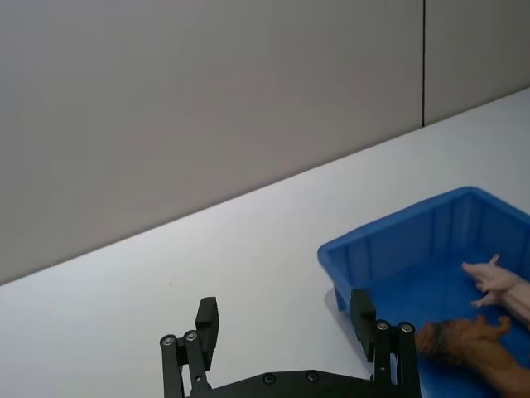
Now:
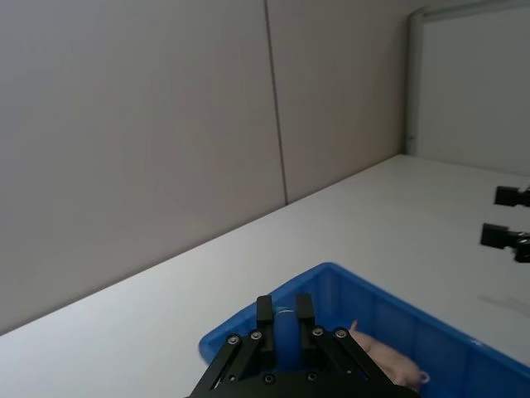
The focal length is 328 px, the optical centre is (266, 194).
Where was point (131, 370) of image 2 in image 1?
[257, 266]
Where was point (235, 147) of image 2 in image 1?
[368, 58]
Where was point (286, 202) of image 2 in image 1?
[423, 124]
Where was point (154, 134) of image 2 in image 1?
[282, 46]
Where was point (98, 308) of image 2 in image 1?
[231, 212]
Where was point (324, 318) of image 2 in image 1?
[455, 250]
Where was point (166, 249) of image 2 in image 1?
[290, 166]
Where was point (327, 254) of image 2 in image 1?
[469, 183]
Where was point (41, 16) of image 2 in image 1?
out of view
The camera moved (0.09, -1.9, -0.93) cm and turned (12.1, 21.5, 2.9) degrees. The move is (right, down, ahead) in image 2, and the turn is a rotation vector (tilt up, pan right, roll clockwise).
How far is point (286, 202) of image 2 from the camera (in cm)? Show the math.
Same point in image 1: (423, 124)
Lens distortion: small
Without the rotation = (423, 124) rotated by (-12.1, -21.5, -2.9) degrees = (286, 194)
Shift in y = 194 − 202 = -8 px, too small to triangulate
Depth ≈ 69.5 cm
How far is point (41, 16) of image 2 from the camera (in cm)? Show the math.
Same point in image 1: out of view, so can't triangulate
Depth ≈ 36.7 cm
